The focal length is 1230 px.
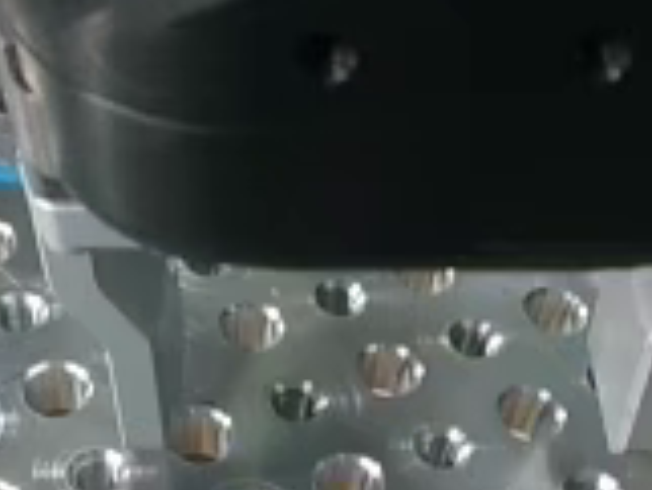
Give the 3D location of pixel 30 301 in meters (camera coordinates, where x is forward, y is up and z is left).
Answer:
(0.170, -0.008, 0.041)

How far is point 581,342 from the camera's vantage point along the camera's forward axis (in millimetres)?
176

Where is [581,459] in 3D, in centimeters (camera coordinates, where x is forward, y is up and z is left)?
(16.1, -2.8, -3.4)

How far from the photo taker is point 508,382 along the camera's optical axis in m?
0.169

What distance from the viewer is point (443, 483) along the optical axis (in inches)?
6.13

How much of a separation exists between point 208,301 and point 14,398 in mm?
31

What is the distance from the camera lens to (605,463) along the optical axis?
0.161m

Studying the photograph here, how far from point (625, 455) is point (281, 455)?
0.151ft

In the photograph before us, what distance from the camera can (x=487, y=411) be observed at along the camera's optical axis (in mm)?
165

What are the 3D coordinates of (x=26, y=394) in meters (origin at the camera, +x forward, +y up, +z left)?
(0.159, -0.019, 0.039)

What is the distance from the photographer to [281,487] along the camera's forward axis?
0.152 m

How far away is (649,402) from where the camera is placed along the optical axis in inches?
5.96

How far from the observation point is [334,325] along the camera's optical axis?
17.2 centimetres

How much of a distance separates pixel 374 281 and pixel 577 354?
1.20 inches

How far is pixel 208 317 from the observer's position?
0.171 meters
